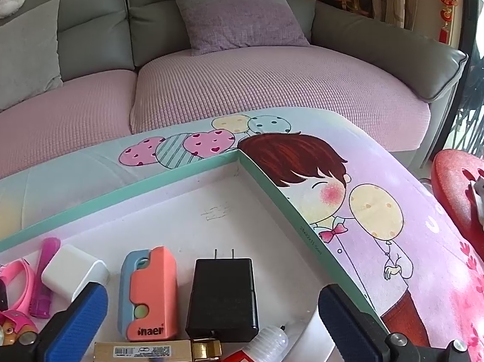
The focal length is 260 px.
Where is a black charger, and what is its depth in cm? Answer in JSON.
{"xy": [223, 300], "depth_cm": 14.4}
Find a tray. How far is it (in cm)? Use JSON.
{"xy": [218, 203], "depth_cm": 23.4}
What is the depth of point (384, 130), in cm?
47.9
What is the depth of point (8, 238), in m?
0.190
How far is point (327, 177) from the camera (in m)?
0.239
